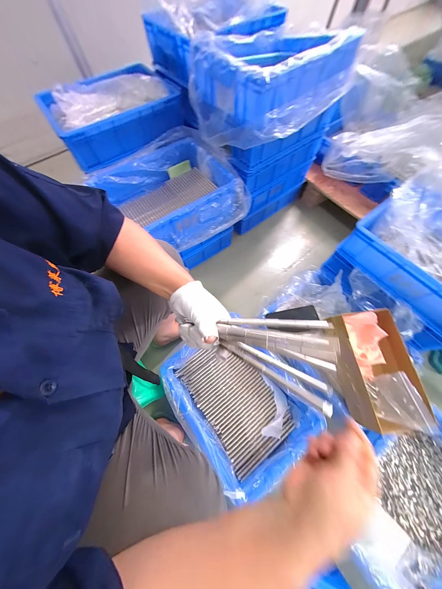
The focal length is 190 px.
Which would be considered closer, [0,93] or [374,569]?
[374,569]

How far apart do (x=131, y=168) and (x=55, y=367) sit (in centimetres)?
70.4

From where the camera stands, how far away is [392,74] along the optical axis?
744 millimetres

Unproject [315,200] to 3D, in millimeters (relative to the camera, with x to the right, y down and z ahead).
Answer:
(483, -483, 951)

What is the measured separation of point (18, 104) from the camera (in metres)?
0.61

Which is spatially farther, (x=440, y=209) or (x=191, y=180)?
(x=191, y=180)

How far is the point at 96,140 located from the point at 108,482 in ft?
2.79

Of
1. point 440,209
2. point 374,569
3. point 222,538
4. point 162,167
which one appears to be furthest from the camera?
point 162,167

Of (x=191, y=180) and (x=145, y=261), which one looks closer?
(x=145, y=261)

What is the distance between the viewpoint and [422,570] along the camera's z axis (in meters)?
0.42

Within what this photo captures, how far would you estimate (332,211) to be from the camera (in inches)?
39.16

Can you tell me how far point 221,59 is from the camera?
43.6 centimetres

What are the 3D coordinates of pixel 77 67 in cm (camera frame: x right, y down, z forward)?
(-71.2, -112.6, 92.2)

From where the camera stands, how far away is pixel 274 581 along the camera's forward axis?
0.15 meters

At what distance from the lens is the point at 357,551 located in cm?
40.7

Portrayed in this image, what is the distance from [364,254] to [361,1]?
1.47 m

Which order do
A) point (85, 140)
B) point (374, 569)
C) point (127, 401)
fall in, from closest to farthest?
point (127, 401) < point (374, 569) < point (85, 140)

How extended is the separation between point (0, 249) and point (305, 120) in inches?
28.33

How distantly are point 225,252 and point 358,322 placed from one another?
0.56 meters

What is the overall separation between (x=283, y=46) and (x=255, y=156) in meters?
0.37

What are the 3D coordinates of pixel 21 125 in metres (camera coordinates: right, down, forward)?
(-0.684, -0.581, 0.637)

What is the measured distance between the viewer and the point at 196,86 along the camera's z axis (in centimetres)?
55.7

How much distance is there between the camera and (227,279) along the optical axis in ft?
2.72
